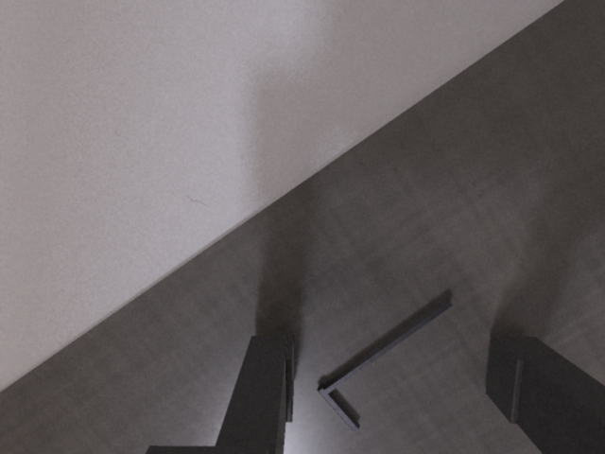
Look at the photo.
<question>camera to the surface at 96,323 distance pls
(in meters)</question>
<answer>0.130 m</answer>
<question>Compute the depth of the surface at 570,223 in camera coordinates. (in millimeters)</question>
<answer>117 mm</answer>
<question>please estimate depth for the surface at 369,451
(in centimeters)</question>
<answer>13.6 cm</answer>
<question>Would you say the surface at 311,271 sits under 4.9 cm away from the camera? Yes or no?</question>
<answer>No</answer>
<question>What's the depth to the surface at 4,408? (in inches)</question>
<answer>5.4 in</answer>
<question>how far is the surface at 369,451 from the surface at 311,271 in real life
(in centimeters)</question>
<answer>7.9 cm</answer>
